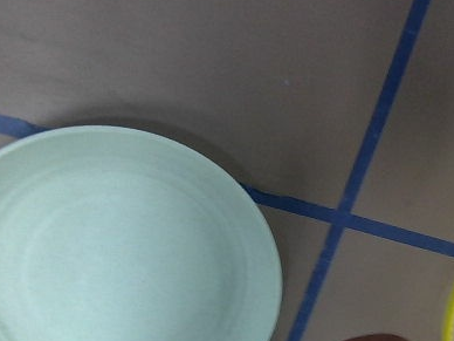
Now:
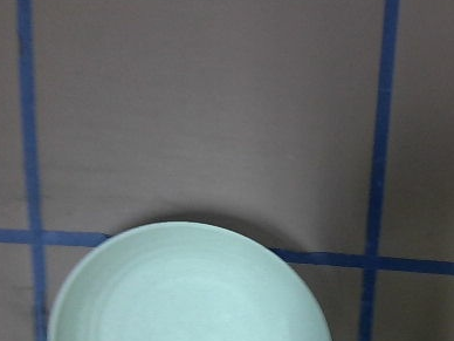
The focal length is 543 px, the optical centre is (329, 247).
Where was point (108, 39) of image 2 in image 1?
out of view
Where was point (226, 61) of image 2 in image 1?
out of view
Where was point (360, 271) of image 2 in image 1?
[328, 226]
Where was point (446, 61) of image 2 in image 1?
out of view
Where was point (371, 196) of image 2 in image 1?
[359, 149]
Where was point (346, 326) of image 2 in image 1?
[299, 285]
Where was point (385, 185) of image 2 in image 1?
[377, 141]
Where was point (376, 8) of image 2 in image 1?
out of view
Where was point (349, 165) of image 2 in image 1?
[344, 110]
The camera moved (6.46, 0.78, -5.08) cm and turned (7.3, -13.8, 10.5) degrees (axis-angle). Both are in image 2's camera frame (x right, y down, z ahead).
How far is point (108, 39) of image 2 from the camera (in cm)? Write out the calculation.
In image 1: out of view, so can't triangulate
Estimated depth: about 36.7 cm
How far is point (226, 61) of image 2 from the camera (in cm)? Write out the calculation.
In image 1: out of view, so can't triangulate
Estimated depth: about 37.1 cm
